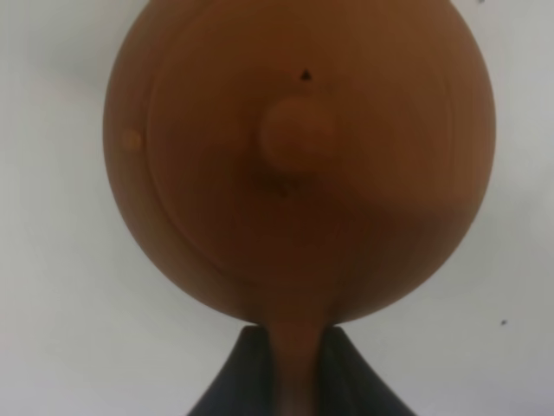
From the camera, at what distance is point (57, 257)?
0.824 feet

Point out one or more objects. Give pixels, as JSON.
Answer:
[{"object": "round teapot", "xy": [294, 164]}]

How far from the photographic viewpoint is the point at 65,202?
0.240 metres

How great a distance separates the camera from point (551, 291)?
9.82 inches

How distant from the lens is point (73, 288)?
254mm

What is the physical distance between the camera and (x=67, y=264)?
251 mm
